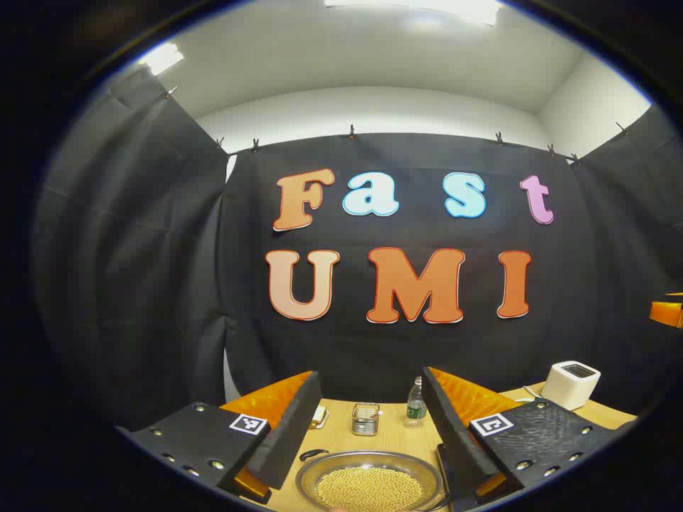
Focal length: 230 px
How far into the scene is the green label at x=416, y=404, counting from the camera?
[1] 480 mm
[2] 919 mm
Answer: [1]
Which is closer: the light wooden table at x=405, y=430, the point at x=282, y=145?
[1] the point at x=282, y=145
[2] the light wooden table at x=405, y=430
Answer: [2]
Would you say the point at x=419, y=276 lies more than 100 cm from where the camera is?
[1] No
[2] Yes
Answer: [1]
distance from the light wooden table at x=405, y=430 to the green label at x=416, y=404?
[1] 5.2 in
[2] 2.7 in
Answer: [1]
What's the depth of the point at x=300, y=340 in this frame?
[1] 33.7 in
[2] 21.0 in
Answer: [1]
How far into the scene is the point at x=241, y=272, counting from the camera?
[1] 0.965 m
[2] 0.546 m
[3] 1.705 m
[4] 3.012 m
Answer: [1]
